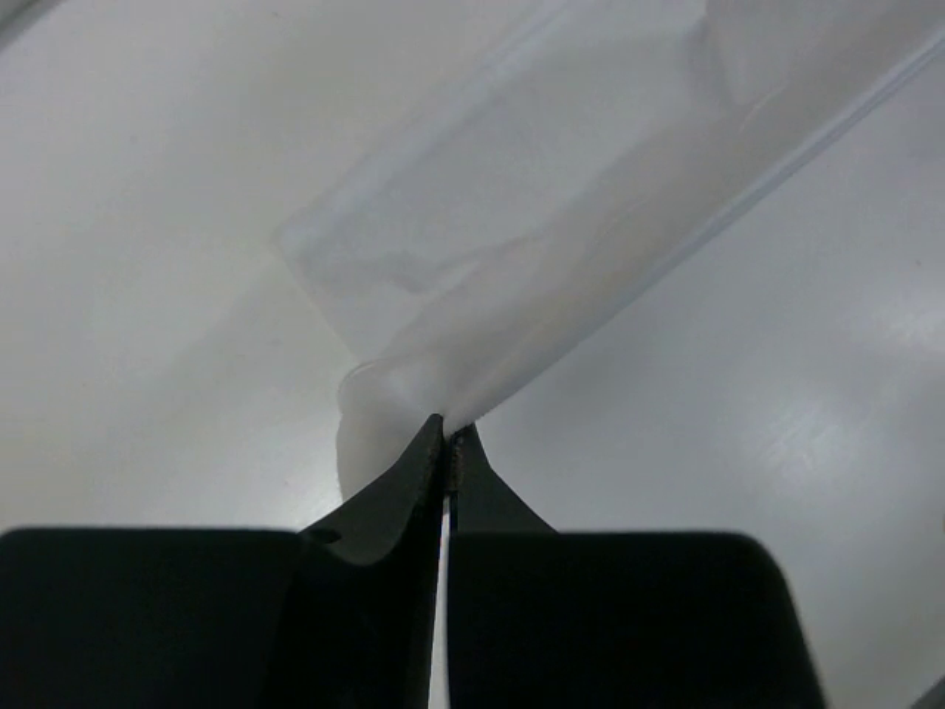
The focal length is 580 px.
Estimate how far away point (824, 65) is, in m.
0.362
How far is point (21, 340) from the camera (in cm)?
37.0
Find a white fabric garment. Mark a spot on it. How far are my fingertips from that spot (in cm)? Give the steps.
Where the fingertips would meet: pixel (448, 425), depth ≈ 14.9 cm
White fabric garment: pixel (617, 129), depth ≈ 36.2 cm
Forward = object depth - fingertip depth = 36.2 - 14.9 = 21.3 cm
Right of the fingertips ≈ 9.7 cm
Down from the fingertips ≈ -16.1 cm
Total distance = sqrt(forward^2 + right^2 + down^2) = sqrt(21.3^2 + 9.7^2 + (-16.1)^2) = 28.4 cm
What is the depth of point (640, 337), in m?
0.361
